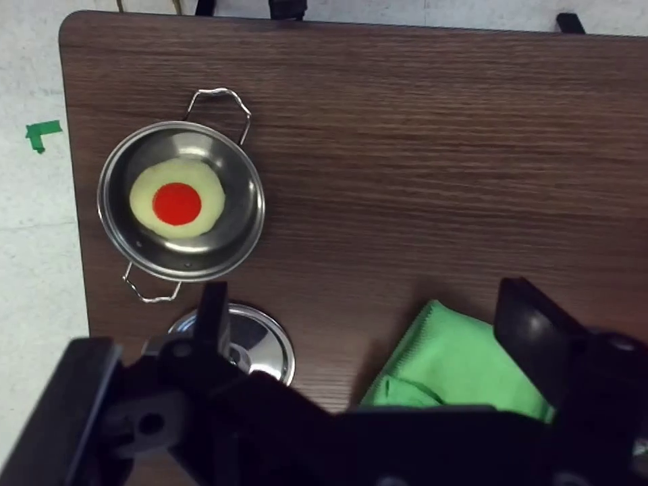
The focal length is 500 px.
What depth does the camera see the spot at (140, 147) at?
The depth of the spot at (140, 147) is 11.5 inches.
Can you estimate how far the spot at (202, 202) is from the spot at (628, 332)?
The 3D distance between the spot at (628, 332) and the spot at (202, 202) comes to 11.9 inches.
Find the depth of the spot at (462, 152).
Looking through the camera, the spot at (462, 152) is about 12.1 inches away.
